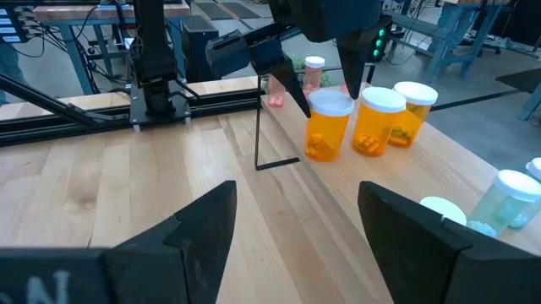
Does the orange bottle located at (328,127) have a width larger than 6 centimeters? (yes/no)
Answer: no
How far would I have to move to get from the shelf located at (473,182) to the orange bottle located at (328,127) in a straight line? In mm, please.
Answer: approximately 159 millimeters
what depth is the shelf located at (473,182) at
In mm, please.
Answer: approximately 276 millimeters
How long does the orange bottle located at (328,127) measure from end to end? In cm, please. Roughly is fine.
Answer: approximately 8 centimeters
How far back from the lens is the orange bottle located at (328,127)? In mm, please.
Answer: approximately 279 millimeters
